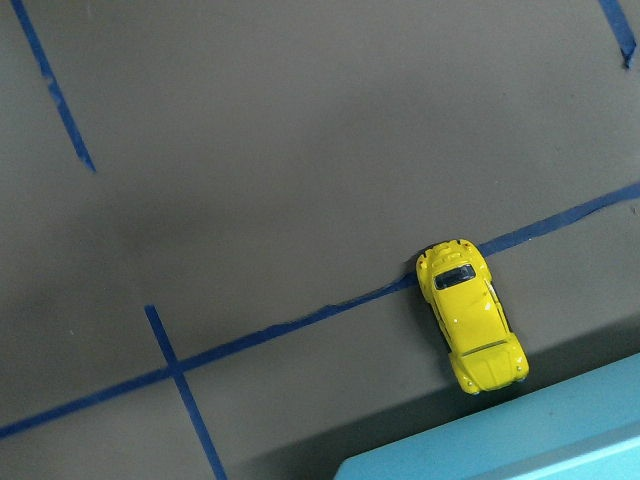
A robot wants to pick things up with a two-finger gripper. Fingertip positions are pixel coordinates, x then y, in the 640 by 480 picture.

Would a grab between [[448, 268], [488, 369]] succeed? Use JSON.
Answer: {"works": false, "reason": "too_narrow"}

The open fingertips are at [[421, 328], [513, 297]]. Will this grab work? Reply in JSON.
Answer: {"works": true}

